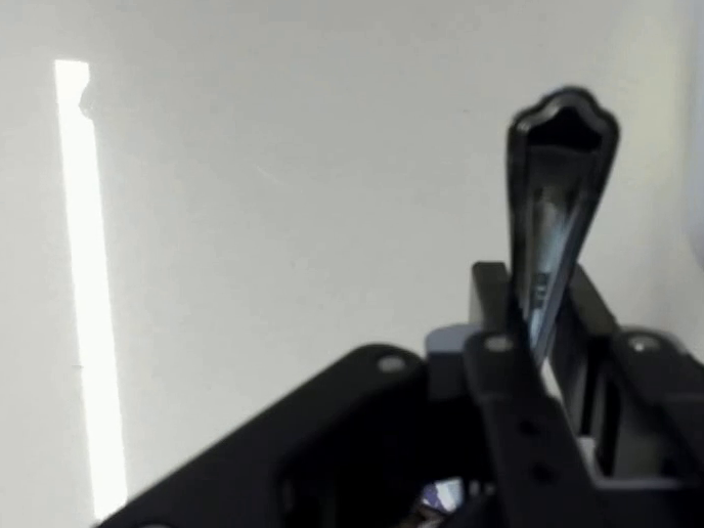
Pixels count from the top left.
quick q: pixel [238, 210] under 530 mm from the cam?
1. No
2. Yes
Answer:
2.
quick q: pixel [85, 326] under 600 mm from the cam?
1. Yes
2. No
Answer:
1.
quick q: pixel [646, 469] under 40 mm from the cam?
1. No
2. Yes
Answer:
1.
